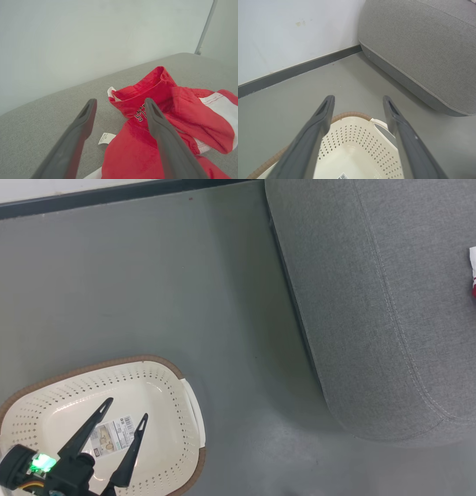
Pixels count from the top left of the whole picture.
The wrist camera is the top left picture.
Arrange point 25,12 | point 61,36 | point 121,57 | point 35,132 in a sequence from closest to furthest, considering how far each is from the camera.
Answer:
1. point 35,132
2. point 25,12
3. point 61,36
4. point 121,57

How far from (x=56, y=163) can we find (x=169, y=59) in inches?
23.88

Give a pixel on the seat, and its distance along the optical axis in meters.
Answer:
[41,119], 0.248 meters

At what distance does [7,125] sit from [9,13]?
251mm

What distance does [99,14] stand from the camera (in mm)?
388

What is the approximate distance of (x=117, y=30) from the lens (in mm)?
442

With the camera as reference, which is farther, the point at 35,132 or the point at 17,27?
the point at 17,27

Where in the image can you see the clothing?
(184,119)

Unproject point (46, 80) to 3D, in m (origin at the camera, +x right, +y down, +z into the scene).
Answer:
(-0.237, -0.029, 0.403)

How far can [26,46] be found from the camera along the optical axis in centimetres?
33.0

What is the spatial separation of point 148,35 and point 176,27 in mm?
178

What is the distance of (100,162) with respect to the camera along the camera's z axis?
0.576 feet

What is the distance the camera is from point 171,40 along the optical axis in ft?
1.990

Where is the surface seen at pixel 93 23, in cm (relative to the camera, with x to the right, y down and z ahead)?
(-8.0, -20.6, 39.2)

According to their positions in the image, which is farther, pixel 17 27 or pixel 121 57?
pixel 121 57

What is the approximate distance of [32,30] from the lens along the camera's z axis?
32.2cm

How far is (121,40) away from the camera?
46.7cm

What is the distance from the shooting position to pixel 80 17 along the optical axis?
36.6cm

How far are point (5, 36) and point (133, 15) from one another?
384mm
